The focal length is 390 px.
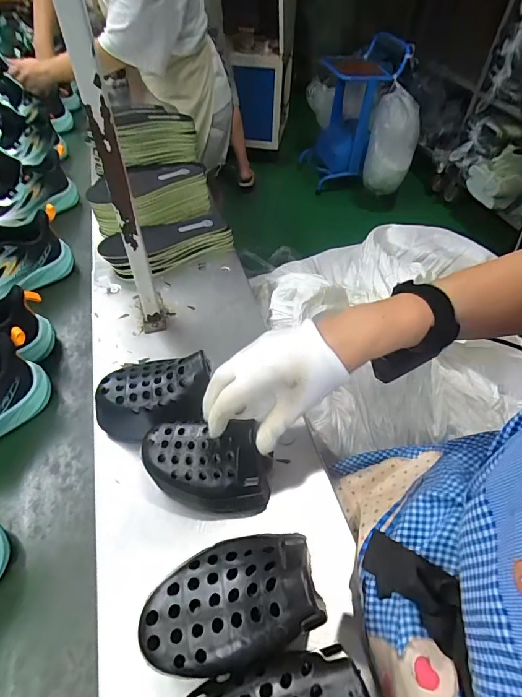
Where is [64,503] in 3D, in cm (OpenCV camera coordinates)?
(-20.8, 16.3, 40.9)

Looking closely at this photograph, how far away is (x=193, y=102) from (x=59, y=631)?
1247mm

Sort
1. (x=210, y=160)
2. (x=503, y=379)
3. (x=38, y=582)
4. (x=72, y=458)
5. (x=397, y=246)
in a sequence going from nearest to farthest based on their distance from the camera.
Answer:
(x=38, y=582)
(x=72, y=458)
(x=503, y=379)
(x=397, y=246)
(x=210, y=160)

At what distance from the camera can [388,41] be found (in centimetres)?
202.9

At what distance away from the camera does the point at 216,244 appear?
25.54 inches

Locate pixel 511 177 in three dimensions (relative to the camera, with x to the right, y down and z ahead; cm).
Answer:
(103.5, -70.5, 160.4)

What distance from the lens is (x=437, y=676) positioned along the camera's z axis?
257mm

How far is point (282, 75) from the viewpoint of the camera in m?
2.04

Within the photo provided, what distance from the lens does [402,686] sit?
0.897 feet

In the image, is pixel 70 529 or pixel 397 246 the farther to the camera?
pixel 397 246

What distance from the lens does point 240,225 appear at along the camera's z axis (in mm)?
2063

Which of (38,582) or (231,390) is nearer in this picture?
(231,390)

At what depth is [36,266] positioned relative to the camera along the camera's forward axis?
59.6 cm

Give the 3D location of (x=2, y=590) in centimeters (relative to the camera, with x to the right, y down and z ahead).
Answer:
(-23.7, 22.1, 35.5)

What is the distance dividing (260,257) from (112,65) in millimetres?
711

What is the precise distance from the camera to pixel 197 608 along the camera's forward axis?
0.27 m

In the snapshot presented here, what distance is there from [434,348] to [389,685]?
0.27 m

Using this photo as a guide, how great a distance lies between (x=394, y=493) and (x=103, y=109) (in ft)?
1.50

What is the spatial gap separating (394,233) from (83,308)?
0.70 m

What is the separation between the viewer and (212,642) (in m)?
0.26

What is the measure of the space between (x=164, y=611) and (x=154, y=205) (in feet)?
1.90

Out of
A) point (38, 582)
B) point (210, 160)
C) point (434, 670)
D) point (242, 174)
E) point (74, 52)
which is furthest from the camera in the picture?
point (242, 174)

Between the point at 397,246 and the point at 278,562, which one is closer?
the point at 278,562
